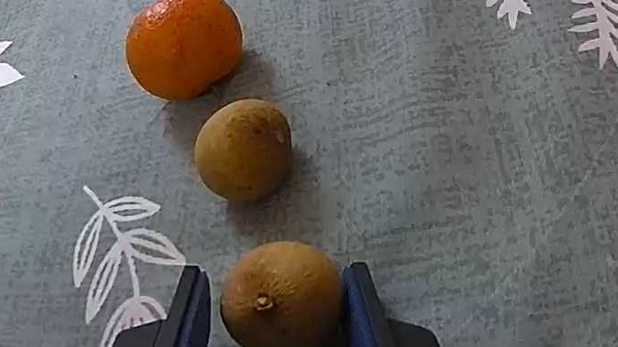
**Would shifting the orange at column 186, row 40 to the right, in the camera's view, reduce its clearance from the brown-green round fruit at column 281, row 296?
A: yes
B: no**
A

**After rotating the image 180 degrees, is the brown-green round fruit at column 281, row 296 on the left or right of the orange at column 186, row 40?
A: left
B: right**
A

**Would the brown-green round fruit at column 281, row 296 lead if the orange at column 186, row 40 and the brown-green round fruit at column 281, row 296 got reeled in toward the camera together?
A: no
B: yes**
B

